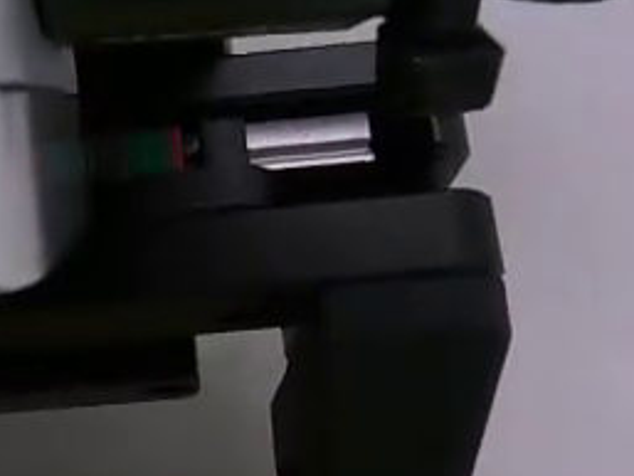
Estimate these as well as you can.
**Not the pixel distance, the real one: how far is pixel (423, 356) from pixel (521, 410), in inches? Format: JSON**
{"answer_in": 3.9}

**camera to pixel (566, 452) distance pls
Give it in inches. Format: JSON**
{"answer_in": 7.3}

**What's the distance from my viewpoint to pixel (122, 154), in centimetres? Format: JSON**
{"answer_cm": 10.4}

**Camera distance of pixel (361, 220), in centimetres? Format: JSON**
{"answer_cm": 9.8}

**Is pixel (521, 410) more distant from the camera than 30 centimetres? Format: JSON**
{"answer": false}

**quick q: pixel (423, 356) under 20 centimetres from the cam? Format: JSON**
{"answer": true}

